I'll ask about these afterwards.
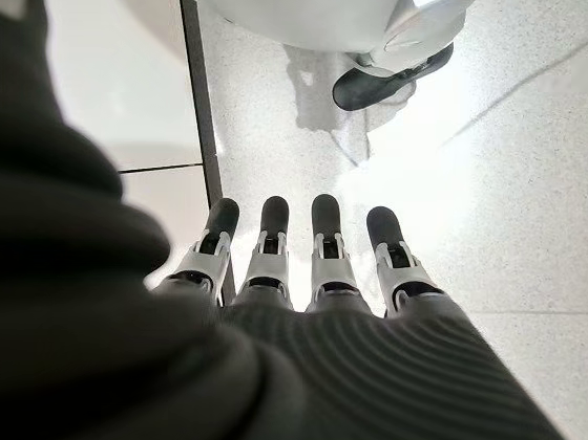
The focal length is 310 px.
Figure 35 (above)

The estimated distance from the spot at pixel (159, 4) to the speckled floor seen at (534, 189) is 627 millimeters.
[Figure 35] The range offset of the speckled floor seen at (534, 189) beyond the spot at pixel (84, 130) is 191 millimeters.
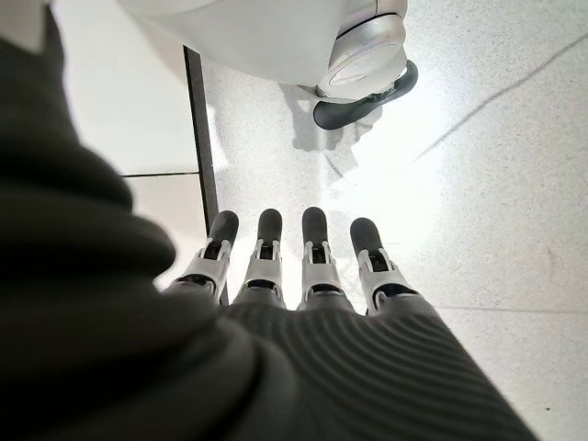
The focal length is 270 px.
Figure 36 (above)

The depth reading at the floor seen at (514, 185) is 469 millimeters.
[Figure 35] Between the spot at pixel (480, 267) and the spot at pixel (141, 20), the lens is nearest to the spot at pixel (141, 20).
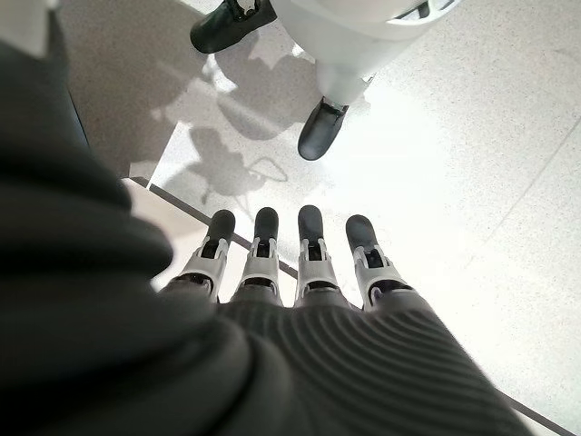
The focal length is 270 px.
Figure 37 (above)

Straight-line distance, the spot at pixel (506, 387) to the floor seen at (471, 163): 529 millimeters.
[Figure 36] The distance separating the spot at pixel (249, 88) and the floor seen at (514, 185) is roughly 523 millimeters.
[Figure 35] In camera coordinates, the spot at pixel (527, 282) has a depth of 535 millimeters.
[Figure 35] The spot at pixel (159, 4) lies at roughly 438 millimeters from the camera.
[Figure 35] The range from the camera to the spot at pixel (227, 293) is 620 millimeters.
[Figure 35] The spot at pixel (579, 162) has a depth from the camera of 484 millimeters.
